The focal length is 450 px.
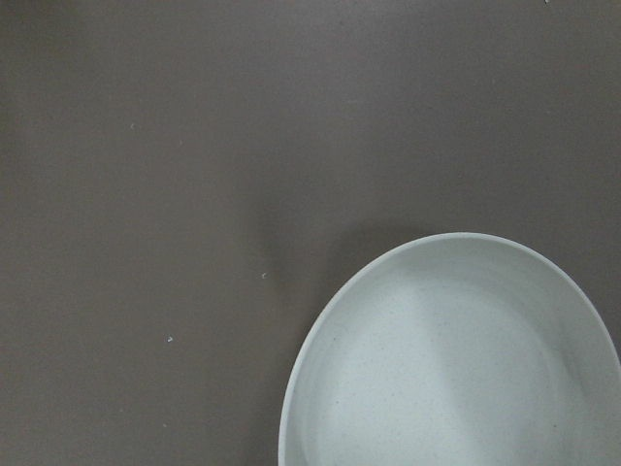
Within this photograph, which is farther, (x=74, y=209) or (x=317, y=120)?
(x=317, y=120)

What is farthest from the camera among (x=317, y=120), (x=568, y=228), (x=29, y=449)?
(x=568, y=228)

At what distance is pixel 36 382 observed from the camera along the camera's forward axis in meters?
0.20

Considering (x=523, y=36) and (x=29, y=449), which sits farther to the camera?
(x=523, y=36)

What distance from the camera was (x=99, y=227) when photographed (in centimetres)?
21.4

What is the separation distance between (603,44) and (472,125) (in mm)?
124

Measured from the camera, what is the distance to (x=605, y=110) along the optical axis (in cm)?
30.0

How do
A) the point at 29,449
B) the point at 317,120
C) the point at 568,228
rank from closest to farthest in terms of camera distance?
the point at 29,449
the point at 317,120
the point at 568,228

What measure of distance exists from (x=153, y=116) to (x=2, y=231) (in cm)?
8.7

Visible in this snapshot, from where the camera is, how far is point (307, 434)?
8.88 inches

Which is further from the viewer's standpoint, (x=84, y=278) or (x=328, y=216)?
(x=328, y=216)

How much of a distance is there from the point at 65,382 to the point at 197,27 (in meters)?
0.18

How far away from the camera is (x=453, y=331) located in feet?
0.84

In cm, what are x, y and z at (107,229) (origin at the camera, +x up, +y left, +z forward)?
(0.3, 9.7, 21.4)

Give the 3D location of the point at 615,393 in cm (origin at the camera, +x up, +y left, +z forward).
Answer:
(-9.1, -17.6, 25.9)

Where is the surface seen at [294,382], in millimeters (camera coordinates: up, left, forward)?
(-71, 8, 220)

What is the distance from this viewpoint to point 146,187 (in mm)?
220

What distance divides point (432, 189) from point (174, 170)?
14.3 centimetres

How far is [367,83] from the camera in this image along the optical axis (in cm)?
25.6

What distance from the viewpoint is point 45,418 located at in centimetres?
20.1

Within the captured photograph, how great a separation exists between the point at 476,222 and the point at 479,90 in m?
0.08

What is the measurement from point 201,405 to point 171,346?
0.106 feet

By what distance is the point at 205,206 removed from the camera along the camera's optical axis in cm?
22.7
